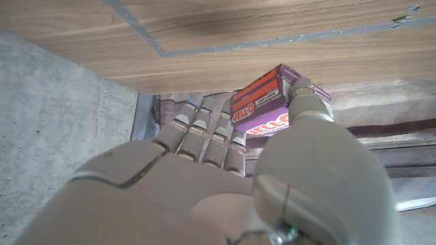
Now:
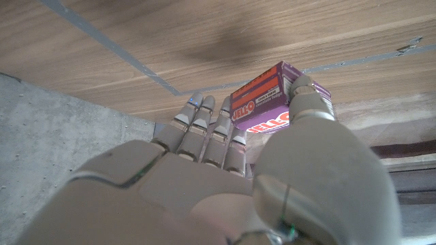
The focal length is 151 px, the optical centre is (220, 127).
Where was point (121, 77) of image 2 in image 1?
[96, 21]
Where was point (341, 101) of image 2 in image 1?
[329, 81]
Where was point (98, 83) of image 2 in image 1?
[67, 28]
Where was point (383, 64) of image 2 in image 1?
[376, 39]
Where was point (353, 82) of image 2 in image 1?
[345, 58]
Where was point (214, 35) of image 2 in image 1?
out of view
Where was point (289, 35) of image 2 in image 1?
out of view
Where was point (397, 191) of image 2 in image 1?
hidden
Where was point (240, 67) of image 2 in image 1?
[234, 24]
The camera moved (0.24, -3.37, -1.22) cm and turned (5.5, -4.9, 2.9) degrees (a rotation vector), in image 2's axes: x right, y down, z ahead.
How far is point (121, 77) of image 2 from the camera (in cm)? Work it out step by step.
In image 1: (96, 21)
Lens distortion: small, but non-square pixels can throw off triangulation
Depth ≈ 27.7 cm
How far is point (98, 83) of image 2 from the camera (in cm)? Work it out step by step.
In image 1: (67, 28)
Lens distortion: small, but non-square pixels can throw off triangulation
Depth ≈ 29.4 cm
